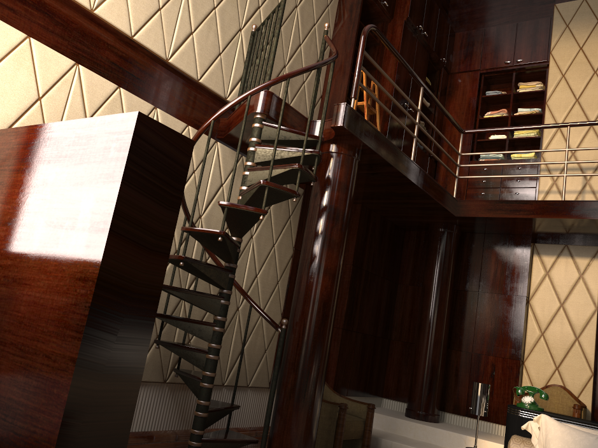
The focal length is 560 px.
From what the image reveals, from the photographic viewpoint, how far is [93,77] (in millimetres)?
3332

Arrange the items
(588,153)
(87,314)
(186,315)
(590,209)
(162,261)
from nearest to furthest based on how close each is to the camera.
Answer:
(87,314)
(162,261)
(186,315)
(590,209)
(588,153)

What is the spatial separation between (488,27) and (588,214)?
2926mm

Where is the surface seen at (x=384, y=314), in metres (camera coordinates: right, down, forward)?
(0.91, 0.95, 5.99)

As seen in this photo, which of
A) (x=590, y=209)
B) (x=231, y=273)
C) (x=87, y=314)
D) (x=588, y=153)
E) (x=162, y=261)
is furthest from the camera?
(x=588, y=153)

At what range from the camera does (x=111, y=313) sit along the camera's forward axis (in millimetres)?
2048

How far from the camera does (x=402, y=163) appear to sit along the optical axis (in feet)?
14.4

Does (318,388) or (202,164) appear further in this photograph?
(318,388)

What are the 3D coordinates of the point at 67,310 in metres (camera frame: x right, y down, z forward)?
(-0.84, 0.31, 2.04)

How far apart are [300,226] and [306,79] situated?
4.42ft

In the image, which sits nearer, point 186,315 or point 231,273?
point 231,273

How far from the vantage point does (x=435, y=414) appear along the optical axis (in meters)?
5.39

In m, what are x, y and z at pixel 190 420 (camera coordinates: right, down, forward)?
(-0.78, 1.42, 4.09)

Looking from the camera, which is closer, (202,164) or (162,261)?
(162,261)

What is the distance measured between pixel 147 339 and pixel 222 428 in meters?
2.44

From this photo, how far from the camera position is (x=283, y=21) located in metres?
4.82

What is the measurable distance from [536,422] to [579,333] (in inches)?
99.9

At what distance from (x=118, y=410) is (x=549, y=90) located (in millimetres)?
5496

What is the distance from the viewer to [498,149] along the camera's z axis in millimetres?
6483

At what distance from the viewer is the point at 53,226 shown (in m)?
2.23

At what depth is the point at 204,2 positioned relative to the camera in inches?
160

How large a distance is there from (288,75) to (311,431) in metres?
2.24

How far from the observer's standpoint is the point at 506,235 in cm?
572
